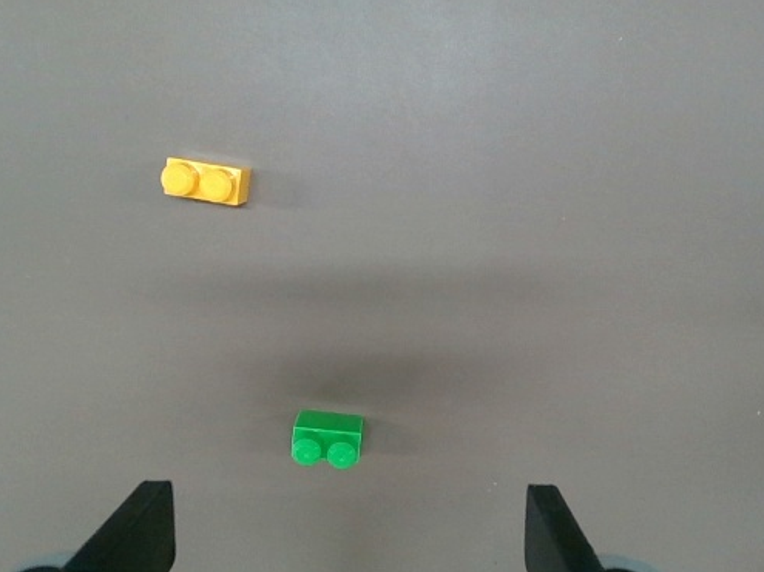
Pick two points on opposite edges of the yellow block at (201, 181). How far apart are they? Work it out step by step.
True size ~ 7.1 cm
Opposite edges: (161, 175), (248, 188)
Size in the image = sqrt((248 - 161)**2 + (188 - 175)**2) = 88 px
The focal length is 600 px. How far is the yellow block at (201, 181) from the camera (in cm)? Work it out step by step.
Distance from the camera = focal length * true size / size in the image = 600 * 7.1 / 88 = 48.4 cm
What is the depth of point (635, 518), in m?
0.61
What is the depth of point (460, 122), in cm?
52.7
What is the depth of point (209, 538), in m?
0.62
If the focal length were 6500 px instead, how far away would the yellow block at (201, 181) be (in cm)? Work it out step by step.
Distance from the camera = focal length * true size / size in the image = 6500 * 7.1 / 88 = 524.4 cm
